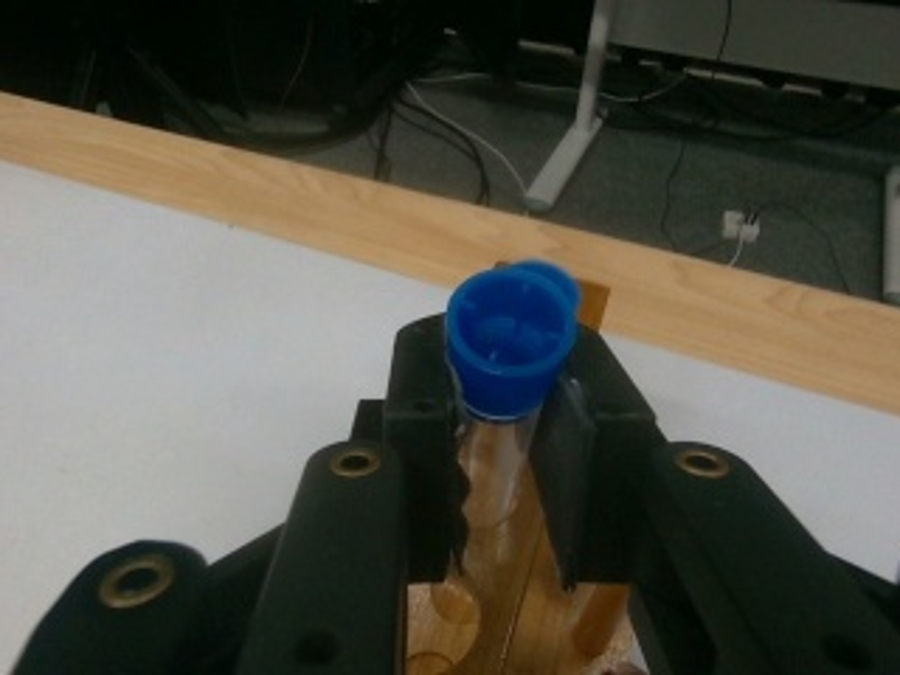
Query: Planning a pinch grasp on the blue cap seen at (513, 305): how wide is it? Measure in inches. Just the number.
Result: 0.7
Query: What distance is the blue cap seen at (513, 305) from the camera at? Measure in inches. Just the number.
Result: 3.5
